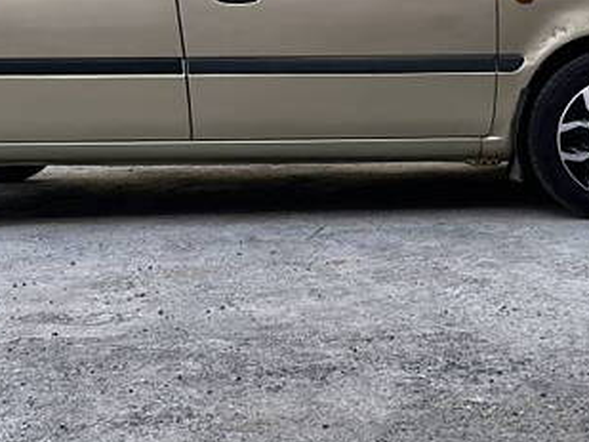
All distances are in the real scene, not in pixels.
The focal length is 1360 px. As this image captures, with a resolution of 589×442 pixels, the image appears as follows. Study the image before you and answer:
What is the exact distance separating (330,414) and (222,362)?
51 cm

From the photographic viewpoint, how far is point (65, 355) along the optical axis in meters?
3.74

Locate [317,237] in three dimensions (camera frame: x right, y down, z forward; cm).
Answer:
(9, 6, 530)

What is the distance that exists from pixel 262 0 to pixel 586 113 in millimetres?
1344

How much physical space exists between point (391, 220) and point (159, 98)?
1073 mm

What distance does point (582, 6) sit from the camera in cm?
532

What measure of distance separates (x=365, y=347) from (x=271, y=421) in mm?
626

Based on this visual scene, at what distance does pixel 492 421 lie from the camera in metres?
3.13

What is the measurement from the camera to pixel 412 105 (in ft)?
17.8

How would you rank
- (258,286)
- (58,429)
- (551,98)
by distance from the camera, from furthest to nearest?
1. (551,98)
2. (258,286)
3. (58,429)

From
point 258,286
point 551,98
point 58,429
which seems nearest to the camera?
point 58,429

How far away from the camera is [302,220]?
18.7ft

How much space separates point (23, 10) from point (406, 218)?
1765mm

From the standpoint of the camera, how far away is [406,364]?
3564mm

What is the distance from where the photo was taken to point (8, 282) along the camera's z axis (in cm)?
465

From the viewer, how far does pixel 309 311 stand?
4.14m

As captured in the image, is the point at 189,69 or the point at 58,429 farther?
the point at 189,69

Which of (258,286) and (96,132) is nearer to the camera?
(258,286)

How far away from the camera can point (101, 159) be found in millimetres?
5515

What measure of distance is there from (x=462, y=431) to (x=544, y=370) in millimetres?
498

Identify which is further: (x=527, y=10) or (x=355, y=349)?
(x=527, y=10)

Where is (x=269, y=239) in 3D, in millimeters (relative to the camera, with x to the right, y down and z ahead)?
(-96, 69, 5292)

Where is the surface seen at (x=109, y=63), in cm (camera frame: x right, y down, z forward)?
(-74, -62, 539)
